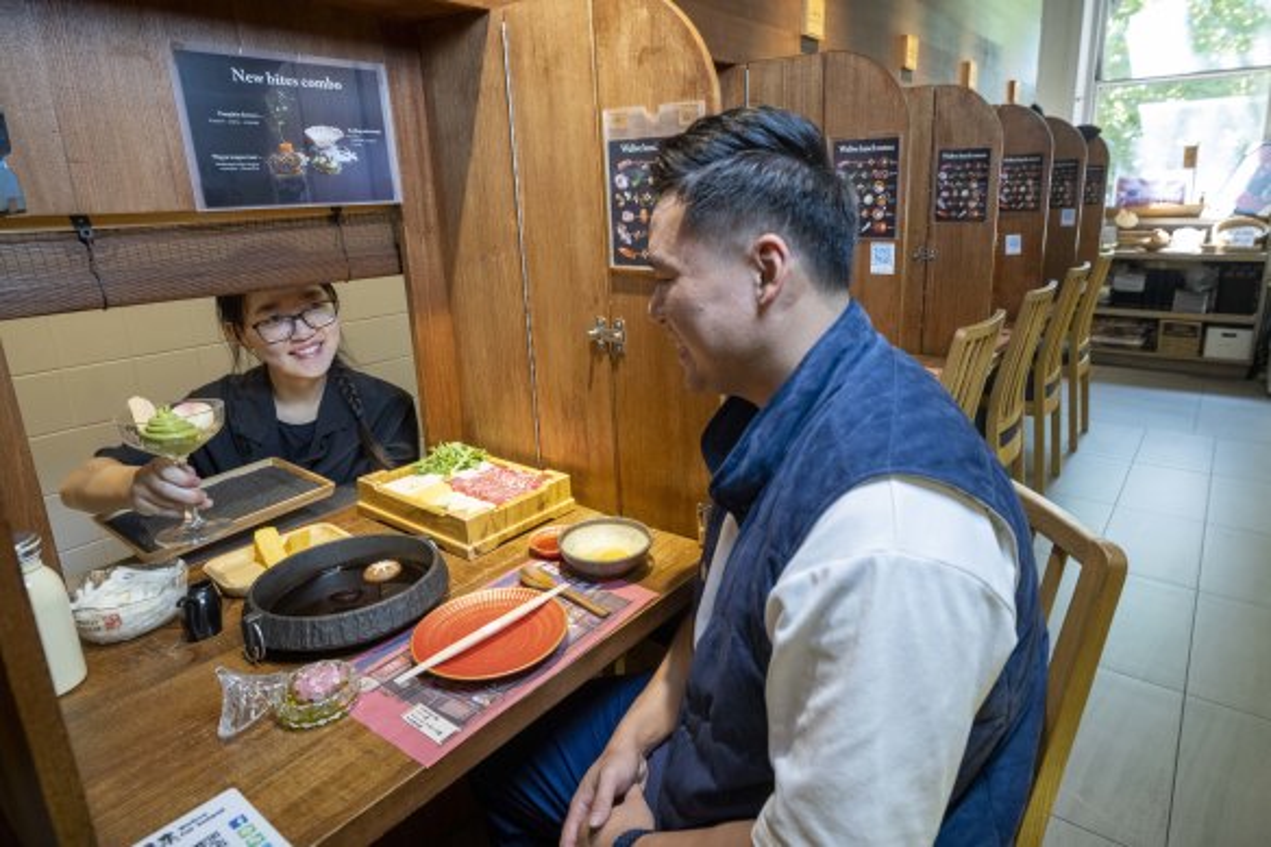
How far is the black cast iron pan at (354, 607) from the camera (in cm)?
131.5
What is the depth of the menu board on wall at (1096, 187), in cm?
539.8
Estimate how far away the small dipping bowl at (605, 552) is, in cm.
150.2
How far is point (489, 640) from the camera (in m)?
1.247
